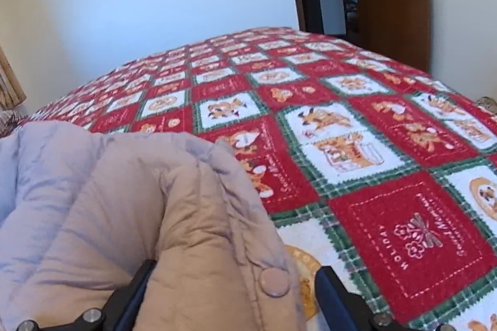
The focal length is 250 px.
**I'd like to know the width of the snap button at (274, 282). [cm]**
Looks like 1.3 centimetres.

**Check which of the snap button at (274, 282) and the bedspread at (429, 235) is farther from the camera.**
The bedspread is further.

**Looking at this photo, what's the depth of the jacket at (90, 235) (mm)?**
It's 107 millimetres away.

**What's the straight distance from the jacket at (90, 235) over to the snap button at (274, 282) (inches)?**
I'd say 3.5 inches.

